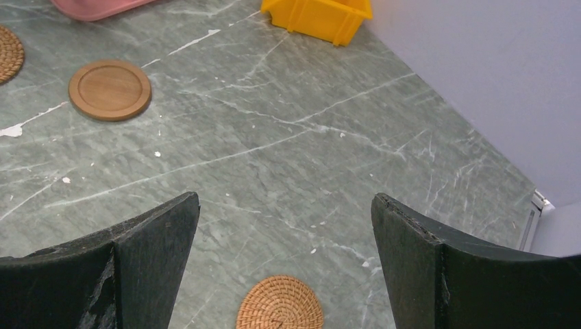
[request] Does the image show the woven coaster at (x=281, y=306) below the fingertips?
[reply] yes
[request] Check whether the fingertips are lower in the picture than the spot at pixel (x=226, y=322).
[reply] no
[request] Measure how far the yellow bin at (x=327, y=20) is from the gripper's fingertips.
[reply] around 0.441 m
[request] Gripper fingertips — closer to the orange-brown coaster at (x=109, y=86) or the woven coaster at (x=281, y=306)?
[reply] the woven coaster
